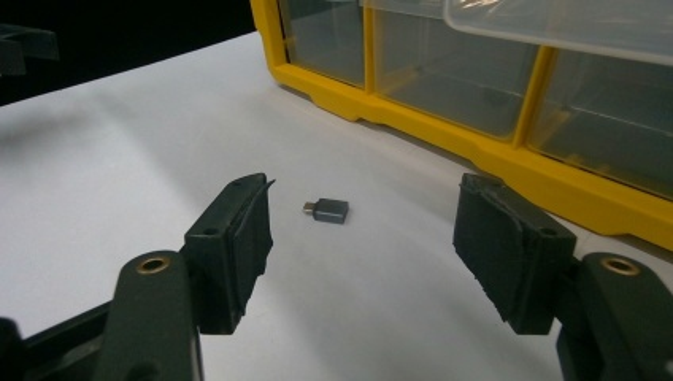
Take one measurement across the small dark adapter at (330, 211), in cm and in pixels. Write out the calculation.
True size ≈ 2.8 cm
Endpoints: (303, 211), (348, 211)
Size in the image = 348 - 303 = 45 px
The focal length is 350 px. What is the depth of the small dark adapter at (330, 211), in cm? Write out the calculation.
Distance from the camera = focal length × true size / size in the image = 350 × 2.8 / 45 = 21.8 cm
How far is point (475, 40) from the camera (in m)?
0.19
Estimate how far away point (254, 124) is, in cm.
30.7
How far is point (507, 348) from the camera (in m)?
0.14
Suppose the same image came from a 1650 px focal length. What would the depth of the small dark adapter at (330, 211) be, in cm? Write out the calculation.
Distance from the camera = focal length × true size / size in the image = 1650 × 2.8 / 45 = 102.7 cm
